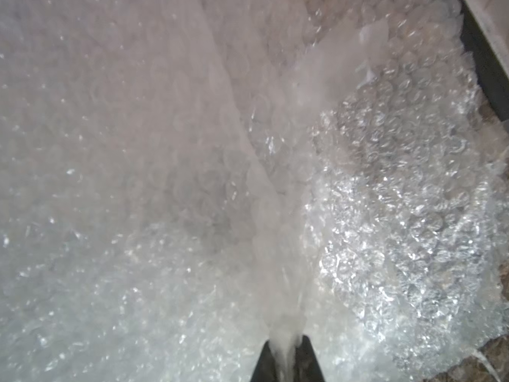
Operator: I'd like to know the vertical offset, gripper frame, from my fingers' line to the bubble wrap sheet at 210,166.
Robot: Go 4.7 cm up.
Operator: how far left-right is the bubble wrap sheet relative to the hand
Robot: Close to 3.9 cm left.
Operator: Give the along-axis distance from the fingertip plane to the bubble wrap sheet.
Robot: Something like 6.0 cm.
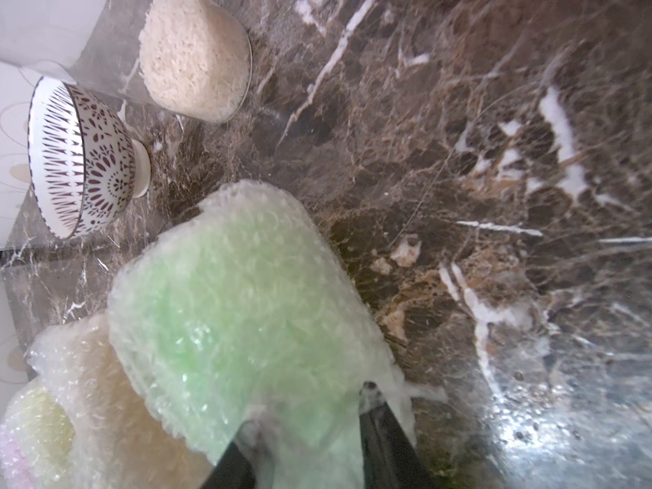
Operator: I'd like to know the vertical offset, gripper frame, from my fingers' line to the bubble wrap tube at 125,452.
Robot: Go 7.4 cm down.
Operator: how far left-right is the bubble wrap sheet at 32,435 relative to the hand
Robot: Close to 23.4 cm left.
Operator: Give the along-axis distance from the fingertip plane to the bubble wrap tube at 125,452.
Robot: Something like 2.2 cm.
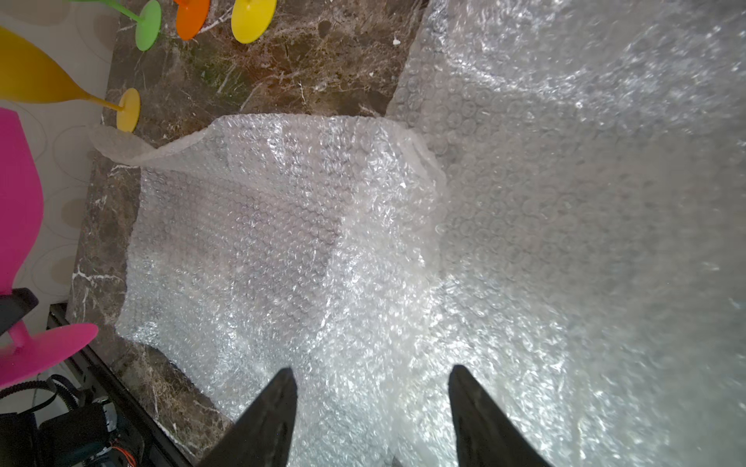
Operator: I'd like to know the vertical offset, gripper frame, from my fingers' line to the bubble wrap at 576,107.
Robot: Go 8.0 cm up.
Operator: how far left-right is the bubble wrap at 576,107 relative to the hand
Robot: Close to 11.2 cm right.
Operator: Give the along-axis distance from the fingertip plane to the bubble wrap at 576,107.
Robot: Something like 9.6 cm.
